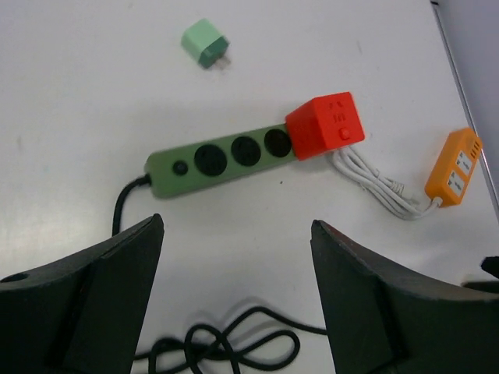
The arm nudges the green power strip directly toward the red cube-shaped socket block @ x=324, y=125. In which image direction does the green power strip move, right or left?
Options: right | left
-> right
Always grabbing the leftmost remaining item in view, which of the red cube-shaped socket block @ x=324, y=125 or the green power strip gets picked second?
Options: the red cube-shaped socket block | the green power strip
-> the red cube-shaped socket block
